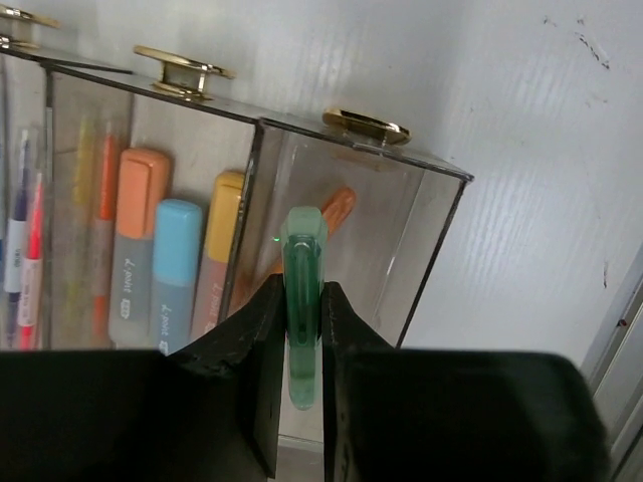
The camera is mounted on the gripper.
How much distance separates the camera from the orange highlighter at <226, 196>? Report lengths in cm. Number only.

20.0

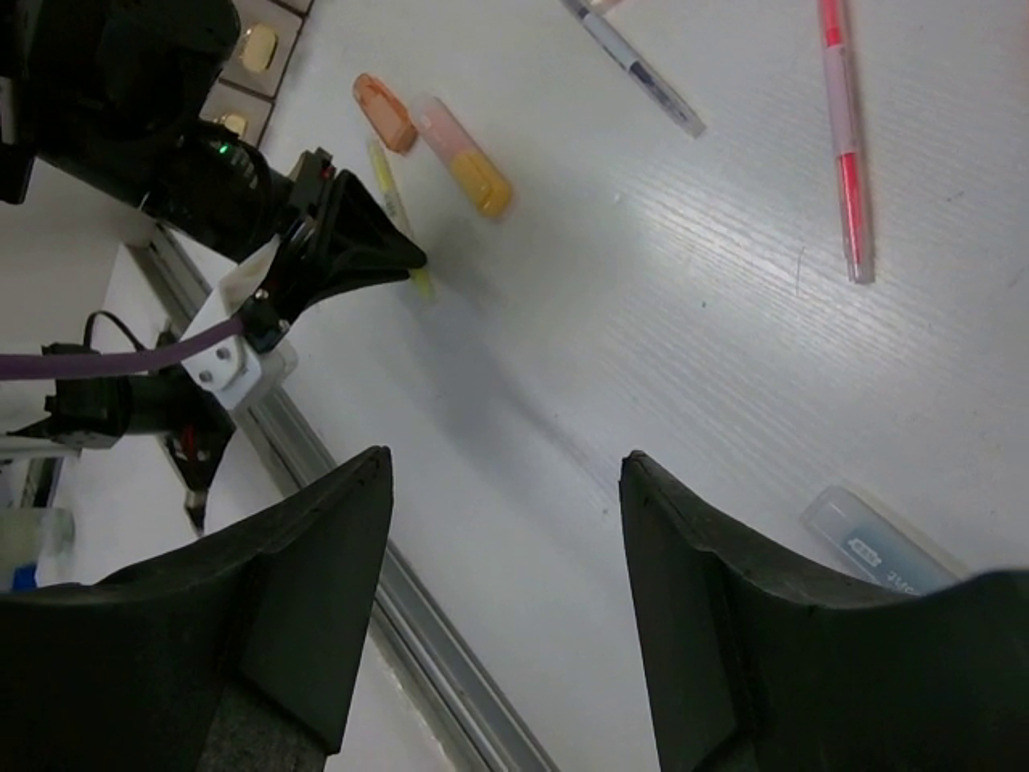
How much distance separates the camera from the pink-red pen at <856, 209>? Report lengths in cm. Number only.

25.9

